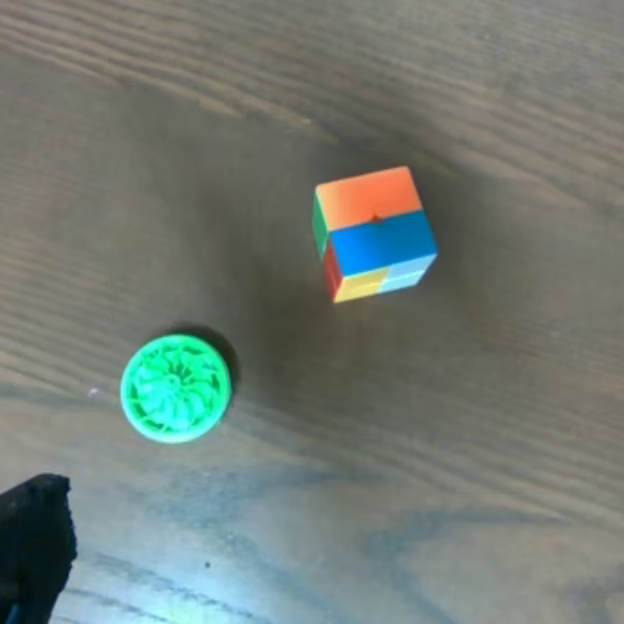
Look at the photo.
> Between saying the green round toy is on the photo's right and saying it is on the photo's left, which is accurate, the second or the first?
The second.
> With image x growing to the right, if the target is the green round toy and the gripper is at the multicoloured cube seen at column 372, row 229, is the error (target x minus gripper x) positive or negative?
Negative.
